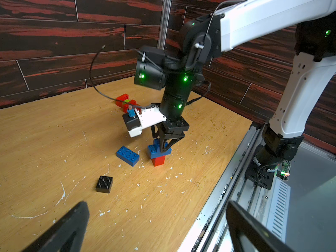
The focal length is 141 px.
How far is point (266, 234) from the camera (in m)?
0.066
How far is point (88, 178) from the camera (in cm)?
36.5
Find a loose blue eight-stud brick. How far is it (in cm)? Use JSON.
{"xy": [127, 156], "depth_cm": 41.3}
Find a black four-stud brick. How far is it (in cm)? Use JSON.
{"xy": [104, 184], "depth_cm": 33.9}
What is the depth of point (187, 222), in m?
0.326
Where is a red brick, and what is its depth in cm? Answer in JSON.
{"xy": [158, 161], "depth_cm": 41.2}
